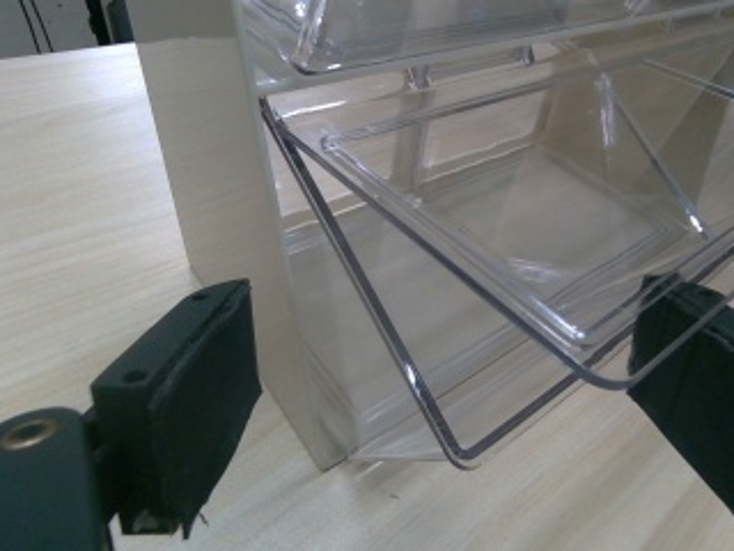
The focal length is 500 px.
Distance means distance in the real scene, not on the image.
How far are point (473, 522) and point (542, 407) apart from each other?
0.085 meters

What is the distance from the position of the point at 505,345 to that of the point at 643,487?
0.077 meters

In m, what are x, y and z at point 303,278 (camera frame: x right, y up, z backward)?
(-0.018, -0.001, -0.149)

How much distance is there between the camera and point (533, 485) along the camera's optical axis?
0.181 meters

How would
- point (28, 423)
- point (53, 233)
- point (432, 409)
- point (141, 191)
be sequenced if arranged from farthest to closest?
point (141, 191) > point (53, 233) > point (432, 409) > point (28, 423)

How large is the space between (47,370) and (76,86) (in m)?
0.257

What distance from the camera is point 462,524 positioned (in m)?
0.170

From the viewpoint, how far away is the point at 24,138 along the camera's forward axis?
12.47 inches

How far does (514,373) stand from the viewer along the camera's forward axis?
0.217 metres

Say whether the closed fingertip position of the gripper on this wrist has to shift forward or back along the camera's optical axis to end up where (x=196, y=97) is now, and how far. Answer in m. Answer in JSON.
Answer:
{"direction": "forward", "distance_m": 0.030}

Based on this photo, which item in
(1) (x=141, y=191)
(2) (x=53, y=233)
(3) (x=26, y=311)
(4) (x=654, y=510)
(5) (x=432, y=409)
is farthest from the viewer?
(1) (x=141, y=191)

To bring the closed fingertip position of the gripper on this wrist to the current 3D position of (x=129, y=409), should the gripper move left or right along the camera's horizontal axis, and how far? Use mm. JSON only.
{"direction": "left", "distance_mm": 46}

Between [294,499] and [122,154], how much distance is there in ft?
0.789

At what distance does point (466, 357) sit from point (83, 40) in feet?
4.932

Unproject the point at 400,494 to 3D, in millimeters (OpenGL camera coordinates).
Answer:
(12, -78, -176)

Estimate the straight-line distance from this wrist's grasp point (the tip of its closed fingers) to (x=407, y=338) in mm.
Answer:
115

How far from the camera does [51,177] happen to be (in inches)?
11.43

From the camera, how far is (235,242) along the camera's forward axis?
163mm

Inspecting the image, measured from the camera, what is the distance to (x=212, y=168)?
0.154 m

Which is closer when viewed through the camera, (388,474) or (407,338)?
(388,474)

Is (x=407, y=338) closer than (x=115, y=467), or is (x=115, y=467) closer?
(x=115, y=467)

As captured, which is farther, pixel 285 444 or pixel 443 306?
pixel 443 306

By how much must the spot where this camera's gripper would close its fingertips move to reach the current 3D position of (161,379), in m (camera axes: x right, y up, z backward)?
(-0.043, -0.007, 0.044)

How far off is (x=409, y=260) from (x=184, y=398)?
0.647 feet

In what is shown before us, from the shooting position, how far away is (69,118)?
0.339 m

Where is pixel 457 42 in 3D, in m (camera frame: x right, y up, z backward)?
(0.025, 0.065, -0.137)

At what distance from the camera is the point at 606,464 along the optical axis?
0.188m
